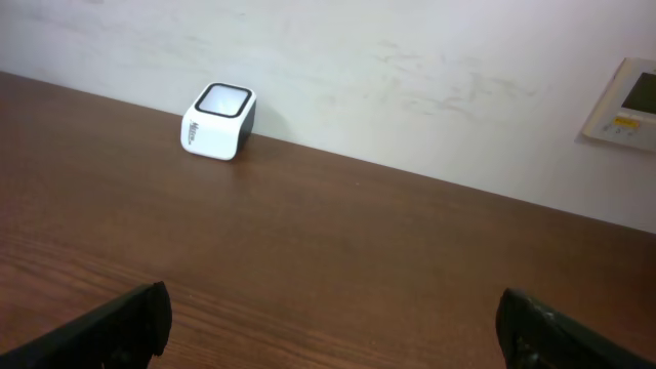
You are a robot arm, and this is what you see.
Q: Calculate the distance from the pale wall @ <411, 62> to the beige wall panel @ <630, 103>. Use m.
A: approx 0.338 meters
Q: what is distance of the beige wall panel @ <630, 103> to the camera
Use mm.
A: 505 millimeters.
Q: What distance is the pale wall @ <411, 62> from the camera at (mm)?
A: 539 millimeters or so.
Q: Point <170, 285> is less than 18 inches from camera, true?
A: yes
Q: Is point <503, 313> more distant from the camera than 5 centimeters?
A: yes
